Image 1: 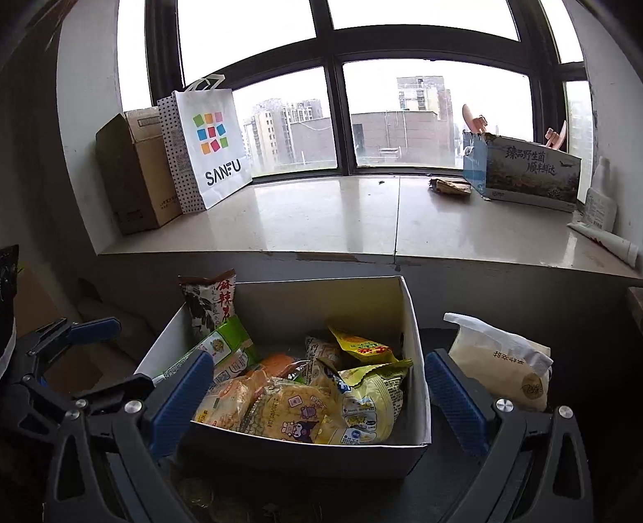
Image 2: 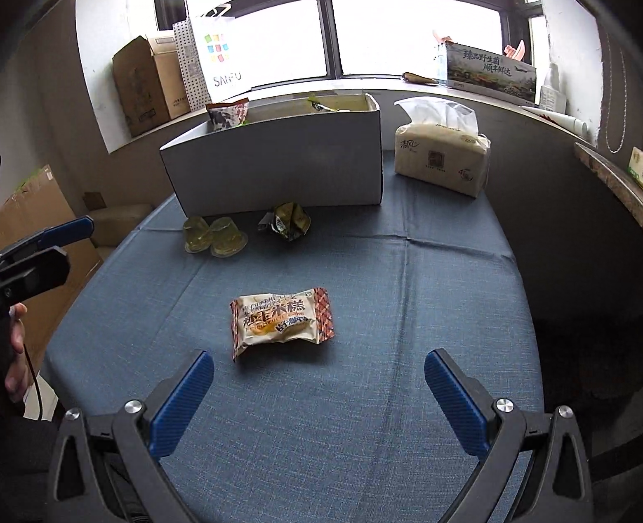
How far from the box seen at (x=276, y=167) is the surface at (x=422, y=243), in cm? 18.8
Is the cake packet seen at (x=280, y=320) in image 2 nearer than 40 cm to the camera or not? yes
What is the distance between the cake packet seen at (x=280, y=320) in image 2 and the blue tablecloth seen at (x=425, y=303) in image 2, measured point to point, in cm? 11.6
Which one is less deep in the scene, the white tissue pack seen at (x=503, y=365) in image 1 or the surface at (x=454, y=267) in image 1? white tissue pack seen at (x=503, y=365) in image 1
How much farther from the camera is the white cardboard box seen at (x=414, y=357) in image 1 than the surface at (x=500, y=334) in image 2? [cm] 4.6
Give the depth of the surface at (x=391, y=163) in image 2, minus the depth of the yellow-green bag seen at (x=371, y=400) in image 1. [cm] 23.8
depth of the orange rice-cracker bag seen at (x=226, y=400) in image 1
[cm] 22.3
